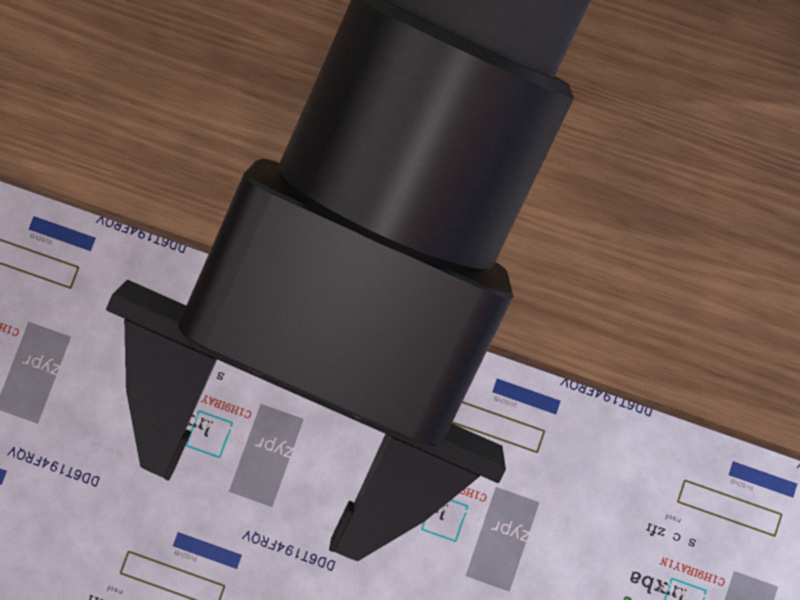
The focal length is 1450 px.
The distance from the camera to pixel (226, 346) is 17.0 inches.
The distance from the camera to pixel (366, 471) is 64.2 inches.
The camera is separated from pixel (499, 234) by 17.0 inches.
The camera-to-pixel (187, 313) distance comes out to 17.1 inches.
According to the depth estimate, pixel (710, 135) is 34.1 inches from the camera.
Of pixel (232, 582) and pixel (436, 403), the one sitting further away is pixel (232, 582).
